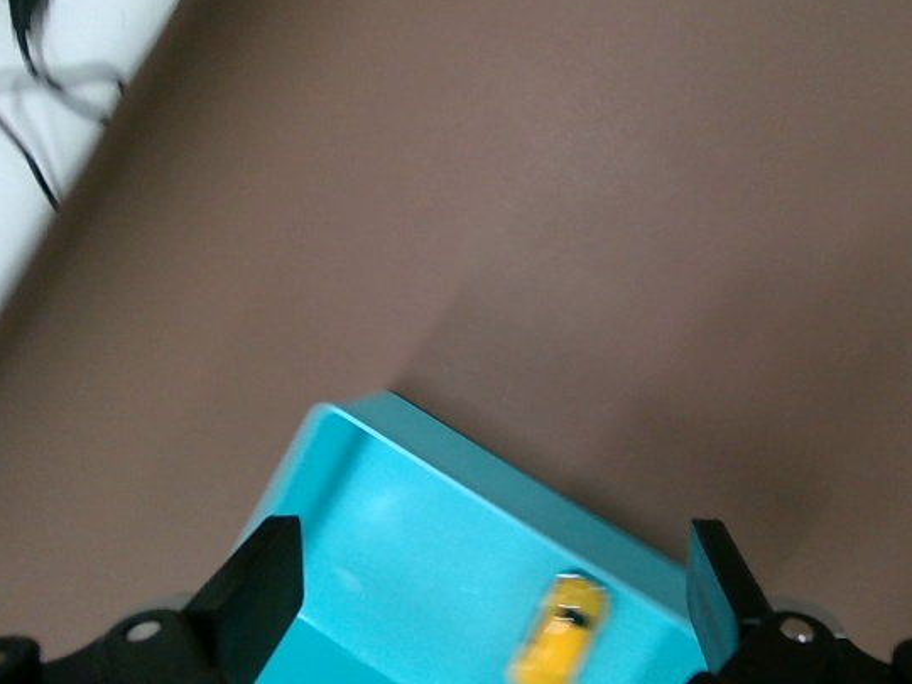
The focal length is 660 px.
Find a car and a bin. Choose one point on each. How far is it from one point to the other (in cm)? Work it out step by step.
Car: pixel (563, 634), depth ~ 52.0 cm
Bin: pixel (418, 532), depth ~ 54.8 cm
Offset in the image plane ~ 14.0 cm
Depth offset = 54.8 - 52.0 = 2.8 cm
Total distance = sqrt(offset in the image plane**2 + depth offset**2) = sqrt(14.0**2 + 2.8**2) = 14.3 cm
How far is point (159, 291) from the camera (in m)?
0.572
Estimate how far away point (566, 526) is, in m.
0.460
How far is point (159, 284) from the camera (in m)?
0.571
